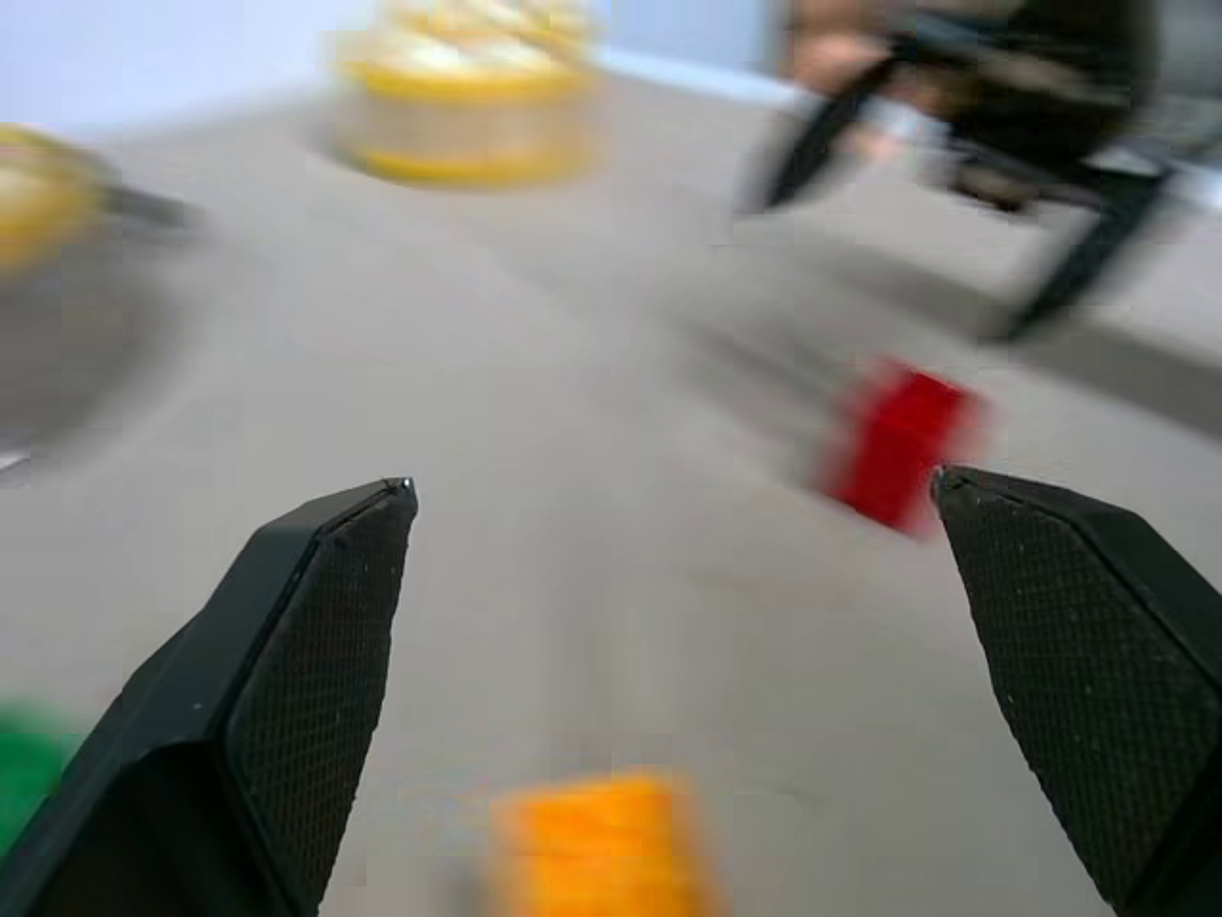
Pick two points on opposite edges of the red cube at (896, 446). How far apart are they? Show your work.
Physical span ≈ 5.0 cm
Endpoints: (863, 514), (932, 376)
Span in pixels = √((932 − 863)² + (514 − 376)²) = 154 px
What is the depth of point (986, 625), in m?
0.09
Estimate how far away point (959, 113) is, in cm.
21.9
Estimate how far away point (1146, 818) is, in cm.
6.3
